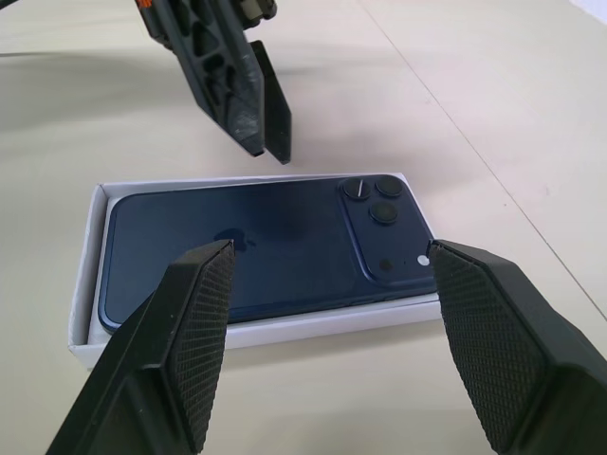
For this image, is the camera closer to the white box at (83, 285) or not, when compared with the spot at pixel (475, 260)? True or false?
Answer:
false
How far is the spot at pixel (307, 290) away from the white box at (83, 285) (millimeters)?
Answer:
The actual distance between the spot at pixel (307, 290) and the white box at (83, 285) is close to 96 mm.
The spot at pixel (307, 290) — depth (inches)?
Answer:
The depth of the spot at pixel (307, 290) is 6.5 in.
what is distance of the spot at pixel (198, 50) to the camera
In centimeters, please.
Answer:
The spot at pixel (198, 50) has a depth from the camera of 13.7 cm.
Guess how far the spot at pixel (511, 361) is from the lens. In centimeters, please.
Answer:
In camera coordinates, the spot at pixel (511, 361) has a depth of 6.4 cm.
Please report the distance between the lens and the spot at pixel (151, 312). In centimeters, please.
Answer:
The camera is separated from the spot at pixel (151, 312) by 6.6 cm.
